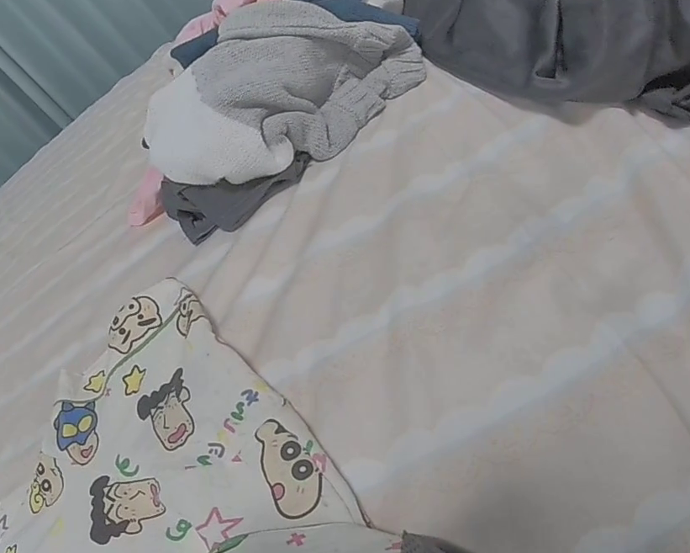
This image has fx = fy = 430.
Question: Camera distance of pixel (110, 180)?
1: 57.5cm
2: 29.2cm
3: 113.0cm
4: 14.9cm
Answer: 1

Question: Which one is more in the foreground, pixel (2, 307) or pixel (524, 212)?
1: pixel (524, 212)
2: pixel (2, 307)
Answer: 1

Question: What distance separates pixel (504, 266) from the camera?
1: 54.4cm
2: 25.3cm
Answer: 2

Question: Distance of pixel (113, 109) from the lens?
1: 53.8cm
2: 82.6cm
Answer: 2

Question: Distance from pixel (139, 478) to pixel (524, 212)?
1: 17.1cm
2: 28.8cm
3: 10.2cm
4: 48.6cm
Answer: 2

